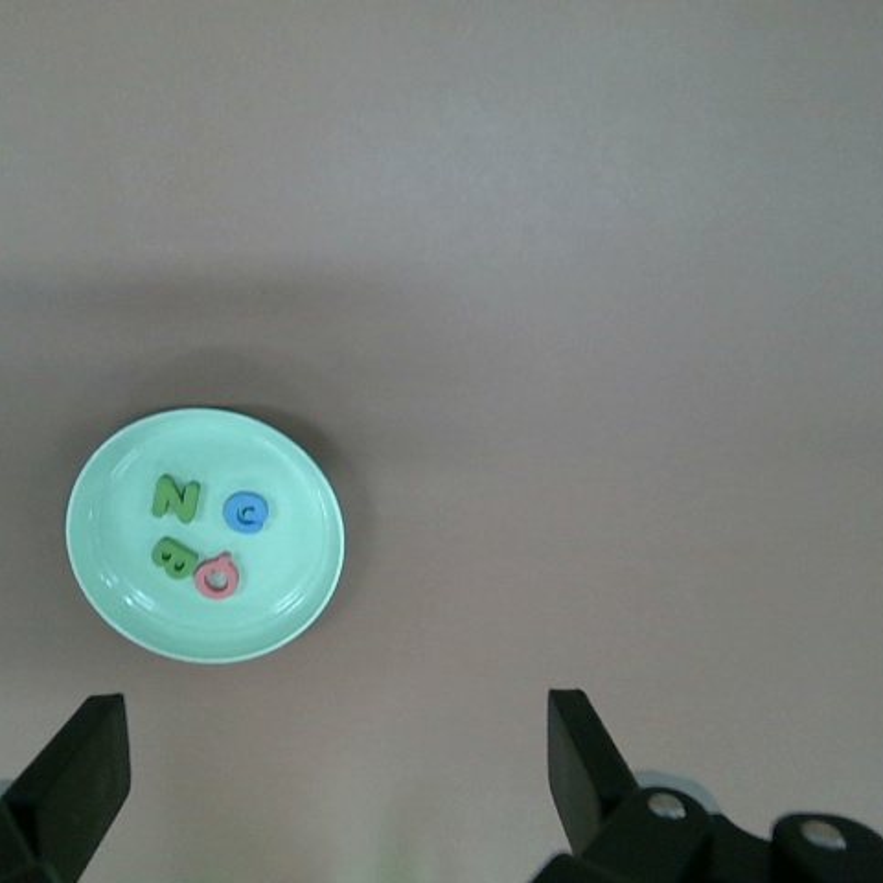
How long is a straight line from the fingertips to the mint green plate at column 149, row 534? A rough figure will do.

40 cm

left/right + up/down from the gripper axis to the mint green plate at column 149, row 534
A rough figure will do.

left by 16 cm, then down by 5 cm

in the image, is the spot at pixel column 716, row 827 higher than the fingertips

no

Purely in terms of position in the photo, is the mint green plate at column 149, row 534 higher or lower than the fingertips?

higher

